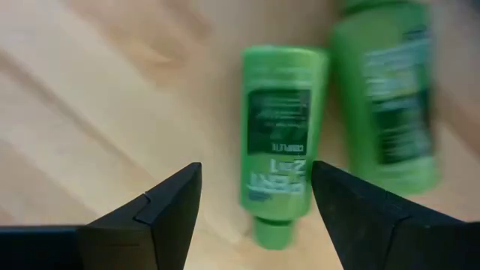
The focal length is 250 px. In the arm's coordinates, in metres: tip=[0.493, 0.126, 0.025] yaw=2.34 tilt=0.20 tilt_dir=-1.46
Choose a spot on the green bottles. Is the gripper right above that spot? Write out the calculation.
Green bottles: pixel (279, 142)
Going straight down, the gripper lands at: (262, 175)
Offset right in the image ≈ 0.007 m
Offset up in the image ≈ 0.016 m
Image right, in the arm's axes = (cos(yaw), sin(yaw)) = (cos(2.34), sin(2.34)) = (-0.696, 0.718)
Image up, in the arm's axes = (-sin(yaw), cos(yaw)) = (-0.718, -0.696)
Move = offset right * image right + offset up * image up = 0.007 * (-0.696, 0.718) + 0.016 * (-0.718, -0.696) = (-0.016, -0.006) m
Target = tip + move = (0.493, 0.126) + (-0.016, -0.006) = (0.477, 0.120) m
Distance to move = sqrt((-0.016)^2 + (-0.006)^2) = 0.017 m
Lined up (within 0.02 m)? 0.017 < 0.02, so yes
